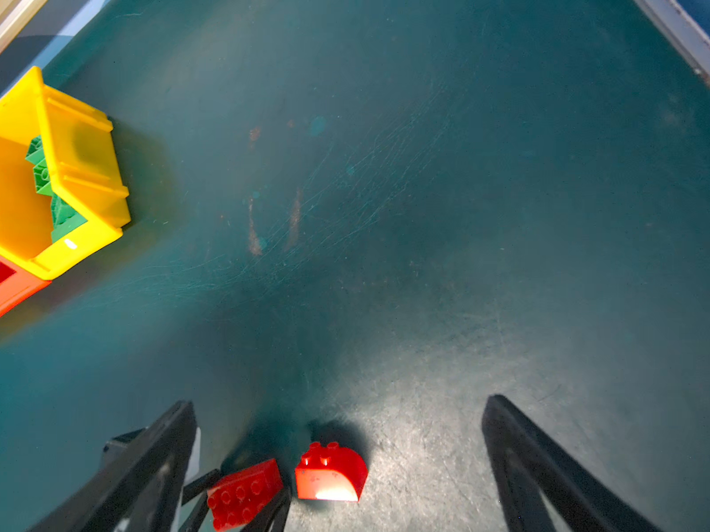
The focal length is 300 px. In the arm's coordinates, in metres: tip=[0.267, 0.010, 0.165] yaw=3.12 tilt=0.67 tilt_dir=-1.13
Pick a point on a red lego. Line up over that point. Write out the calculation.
Red lego: pixel (331, 471)
Going straight down, the gripper lands at: (389, 339)
Gap right in the picture ≈ -0.039 m
Gap up in the picture ≈ -0.085 m
Picture right, in the arm's axes = (cos(yaw), sin(yaw)) = (cos(3.12), sin(3.12)) = (-1.000, 0.022)
Picture up, in the arm's axes = (-sin(yaw), cos(yaw)) = (-0.022, -1.000)
Move = gap right × picture right + gap up × picture up = -0.039 × (-1.000, 0.022) + (-0.085) × (-0.022, -1.000) = (0.041, 0.084) m
Goal = tip + move = (0.267, 0.010) + (0.041, 0.084) = (0.308, 0.094) m
Distance to move = √(0.041² + 0.084²) = 0.093 m
Lined up before moving (within 0.02 m)? 0.093 ≥ 0.02, so no
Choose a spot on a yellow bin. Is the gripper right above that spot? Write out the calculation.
Yellow bin: pixel (32, 100)
Going straight down, the gripper lands at: (389, 339)
Gap right in the picture ≈ -0.362 m
Gap up in the picture ≈ 0.225 m
Picture right, in the arm's axes = (cos(yaw), sin(yaw)) = (cos(3.12), sin(3.12)) = (-1.000, 0.022)
Picture up, in the arm's axes = (-sin(yaw), cos(yaw)) = (-0.022, -1.000)
Move = gap right × picture right + gap up × picture up = -0.362 × (-1.000, 0.022) + 0.225 × (-0.022, -1.000) = (0.357, -0.233) m
Goal = tip + move = (0.267, 0.010) + (0.357, -0.233) = (0.624, -0.223) m
Distance to move = √(0.357² + (-0.233)²) = 0.426 m
Lined up (within 0.02 m)? 0.426 ≥ 0.02, so no
